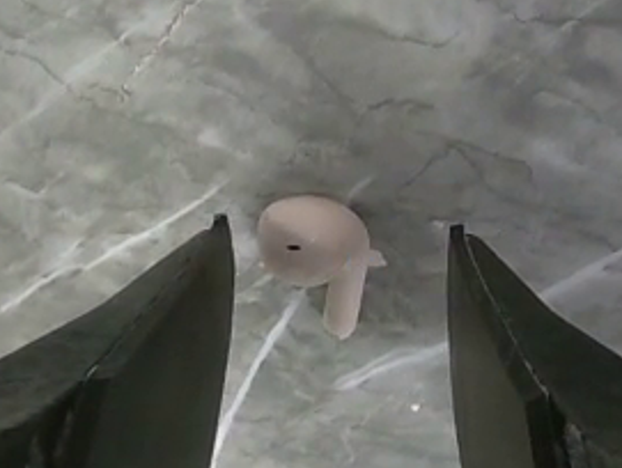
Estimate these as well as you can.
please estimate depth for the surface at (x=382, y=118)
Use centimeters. 14.6 cm.
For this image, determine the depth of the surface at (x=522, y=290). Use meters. Estimated at 0.115 m.
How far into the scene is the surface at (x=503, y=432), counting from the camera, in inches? That's 3.3 in.
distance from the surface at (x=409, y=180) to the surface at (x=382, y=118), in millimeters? roughly 13 mm
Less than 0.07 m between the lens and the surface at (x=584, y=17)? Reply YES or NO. NO
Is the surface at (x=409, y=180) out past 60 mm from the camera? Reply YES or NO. YES
